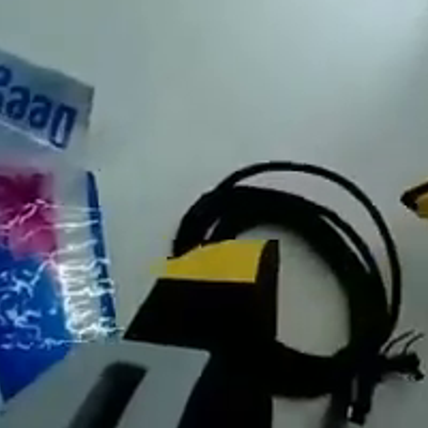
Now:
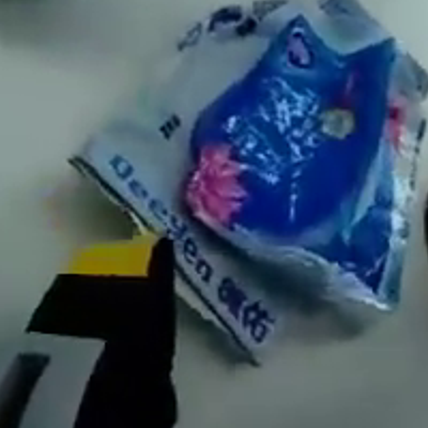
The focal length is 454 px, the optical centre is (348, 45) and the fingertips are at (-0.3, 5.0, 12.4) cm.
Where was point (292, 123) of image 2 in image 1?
out of view
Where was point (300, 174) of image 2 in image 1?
out of view
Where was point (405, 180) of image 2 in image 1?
[87, 290]
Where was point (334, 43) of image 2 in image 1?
out of view
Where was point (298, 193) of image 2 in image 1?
out of view
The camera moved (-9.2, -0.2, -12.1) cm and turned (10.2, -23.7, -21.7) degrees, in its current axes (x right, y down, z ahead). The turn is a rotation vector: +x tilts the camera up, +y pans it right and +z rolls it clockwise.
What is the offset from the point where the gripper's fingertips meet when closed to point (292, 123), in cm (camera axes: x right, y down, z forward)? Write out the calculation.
In image 1: out of view, so can't triangulate
Depth by eye ≈ 21.1 cm
Right of the camera = (x - centre x) · depth / focal length = (292 - 348) · 21.1 / 454 = -2.6 cm
Down from the camera = (y - centre y) · depth / focal length = (123 - 45) · 21.1 / 454 = 3.6 cm
From the fingertips = (right, down, depth) - fingertips = (-2.6, 3.6, 21.1) - (-0.3, 5.0, 12.4) = (-2.3, -1.4, 8.7) cm
Between the fingers? no
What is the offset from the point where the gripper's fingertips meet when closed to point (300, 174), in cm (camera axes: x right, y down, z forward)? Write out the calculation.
In image 1: out of view, so can't triangulate
Depth by eye ≈ 20.0 cm
Right of the camera ≈ -2.2 cm
Down from the camera ≈ 5.9 cm
From the fingertips = (right, down, depth) - fingertips = (-2.2, 5.9, 20.0) - (-0.3, 5.0, 12.4) = (-1.9, 0.9, 7.6) cm
Between the fingers? no
